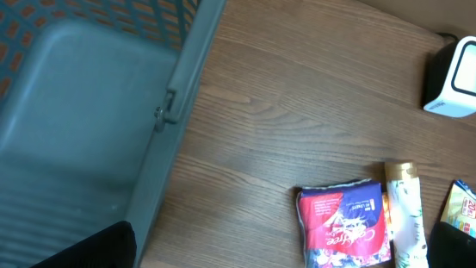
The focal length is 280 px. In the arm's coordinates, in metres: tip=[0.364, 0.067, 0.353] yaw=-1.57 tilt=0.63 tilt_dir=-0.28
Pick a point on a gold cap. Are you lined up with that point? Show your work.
Gold cap: at (400, 171)
Going straight down, the gripper lands at: (229, 192)
Gap right in the picture ≈ 0.262 m
Gap up in the picture ≈ 0.037 m
Picture right, in the arm's axes = (cos(yaw), sin(yaw)) = (cos(-1.57), sin(-1.57)) = (0.001, -1.000)
Picture up, in the arm's axes = (-sin(yaw), cos(yaw)) = (1.000, 0.001)
Move = gap right × picture right + gap up × picture up = 0.262 × (0.001, -1.000) + 0.037 × (1.000, 0.001) = (0.037, -0.262) m
Goal = tip + move = (0.364, 0.067) + (0.037, -0.262) = (0.401, -0.195) m
Distance to move = √(0.037² + (-0.262)²) = 0.265 m
Lined up (within 0.02 m)? 0.265 ≥ 0.02, so no
